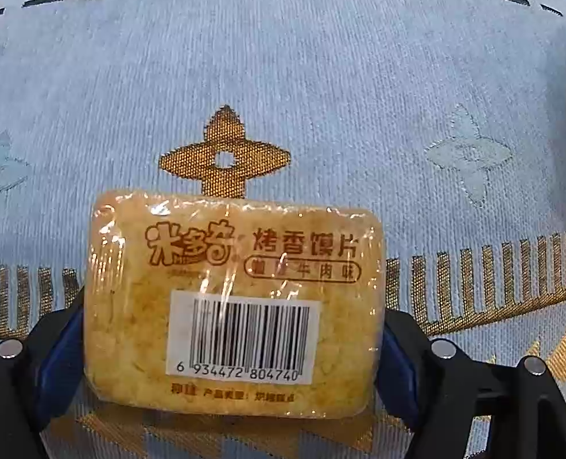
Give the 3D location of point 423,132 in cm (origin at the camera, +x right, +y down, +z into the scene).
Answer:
(5.4, -3.5, 12.3)

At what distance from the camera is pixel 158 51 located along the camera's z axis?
0.118 metres

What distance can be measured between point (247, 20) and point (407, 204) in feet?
0.312

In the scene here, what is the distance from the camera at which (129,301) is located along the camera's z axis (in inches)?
3.54

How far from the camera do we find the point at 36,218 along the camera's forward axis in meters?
0.100

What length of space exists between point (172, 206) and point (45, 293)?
0.055 meters

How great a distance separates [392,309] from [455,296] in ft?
0.081

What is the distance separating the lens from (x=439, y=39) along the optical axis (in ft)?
0.439

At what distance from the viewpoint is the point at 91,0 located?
122 mm

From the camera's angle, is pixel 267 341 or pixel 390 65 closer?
pixel 267 341

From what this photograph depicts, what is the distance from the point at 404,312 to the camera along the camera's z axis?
10.9 cm

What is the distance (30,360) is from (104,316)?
2.6cm

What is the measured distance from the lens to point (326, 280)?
96 millimetres

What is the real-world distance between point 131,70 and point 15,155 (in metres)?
0.057

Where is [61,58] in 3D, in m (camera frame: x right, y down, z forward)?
(-0.091, -0.070, 0.113)

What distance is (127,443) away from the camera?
0.090m

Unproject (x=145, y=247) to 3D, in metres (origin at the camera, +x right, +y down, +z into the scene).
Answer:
(-0.037, 0.005, 0.091)

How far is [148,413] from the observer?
0.096 m

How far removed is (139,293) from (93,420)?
0.162 feet

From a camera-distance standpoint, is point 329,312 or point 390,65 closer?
point 329,312

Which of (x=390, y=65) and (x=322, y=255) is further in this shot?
(x=390, y=65)
